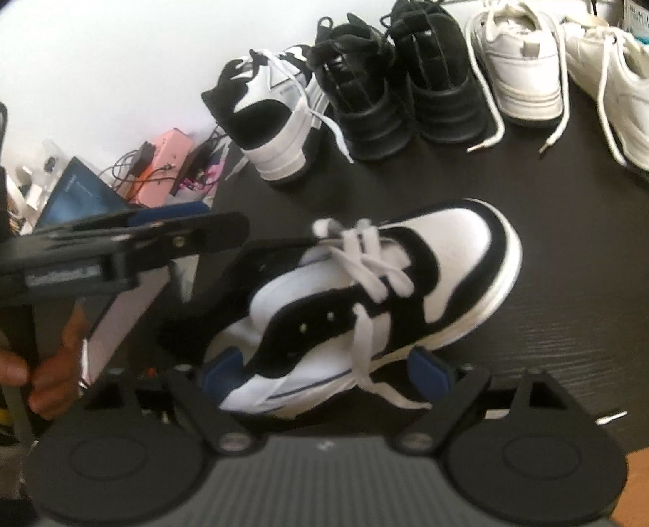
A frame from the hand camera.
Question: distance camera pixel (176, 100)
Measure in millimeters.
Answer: Roughly 481 mm

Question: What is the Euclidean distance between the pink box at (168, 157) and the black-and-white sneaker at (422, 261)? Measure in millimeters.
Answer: Roughly 561 mm

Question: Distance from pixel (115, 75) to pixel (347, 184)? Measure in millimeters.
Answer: Roughly 514 mm

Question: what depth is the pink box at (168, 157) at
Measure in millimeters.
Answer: Roughly 535 mm

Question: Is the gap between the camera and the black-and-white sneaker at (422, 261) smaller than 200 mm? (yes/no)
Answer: Yes

